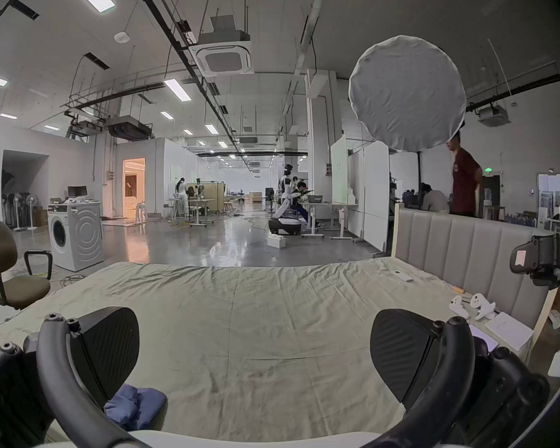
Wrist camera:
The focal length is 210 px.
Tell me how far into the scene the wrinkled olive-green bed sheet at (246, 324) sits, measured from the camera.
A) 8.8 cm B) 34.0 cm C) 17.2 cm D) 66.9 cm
D
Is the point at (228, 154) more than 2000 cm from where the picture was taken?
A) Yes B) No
B
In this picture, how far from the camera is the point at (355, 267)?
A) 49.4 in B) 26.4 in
A
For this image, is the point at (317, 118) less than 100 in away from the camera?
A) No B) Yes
A
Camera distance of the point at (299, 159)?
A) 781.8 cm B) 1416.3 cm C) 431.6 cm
A
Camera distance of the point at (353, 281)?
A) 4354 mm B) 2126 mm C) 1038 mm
C
